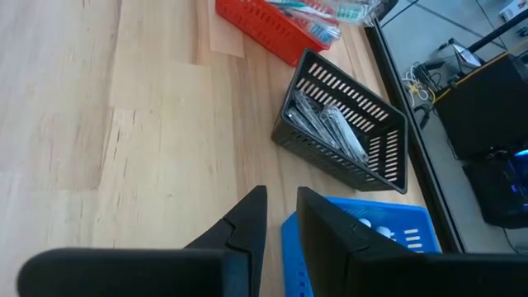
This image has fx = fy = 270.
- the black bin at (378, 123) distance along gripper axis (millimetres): 234
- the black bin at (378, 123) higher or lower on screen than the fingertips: higher
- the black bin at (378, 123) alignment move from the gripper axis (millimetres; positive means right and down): [136, 30]
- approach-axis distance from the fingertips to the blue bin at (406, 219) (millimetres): 134
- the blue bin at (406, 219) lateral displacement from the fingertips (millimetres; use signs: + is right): 136
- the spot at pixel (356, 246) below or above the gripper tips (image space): below
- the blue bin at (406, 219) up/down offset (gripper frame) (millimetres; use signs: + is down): 104
